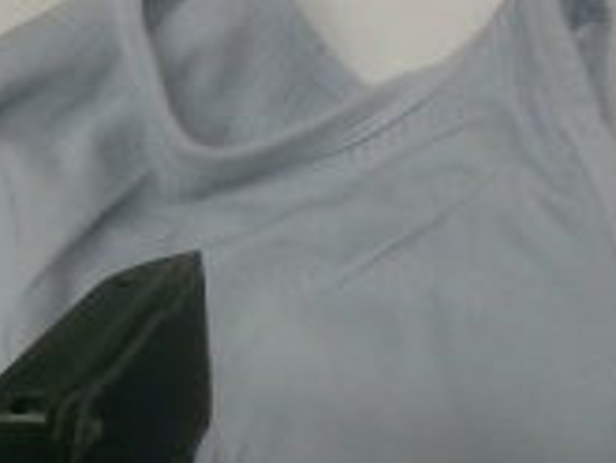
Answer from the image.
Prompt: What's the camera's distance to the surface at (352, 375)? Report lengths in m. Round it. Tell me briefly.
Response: The depth is 0.23 m.

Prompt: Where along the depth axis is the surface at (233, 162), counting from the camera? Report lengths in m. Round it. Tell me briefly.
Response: Approximately 0.27 m.

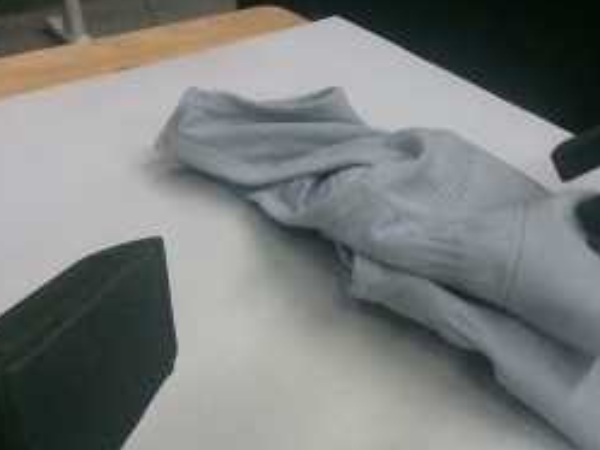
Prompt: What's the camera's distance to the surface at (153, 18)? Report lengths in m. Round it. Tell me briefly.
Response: The depth is 2.05 m.

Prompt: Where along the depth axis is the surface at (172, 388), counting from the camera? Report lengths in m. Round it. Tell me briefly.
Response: Approximately 0.25 m.

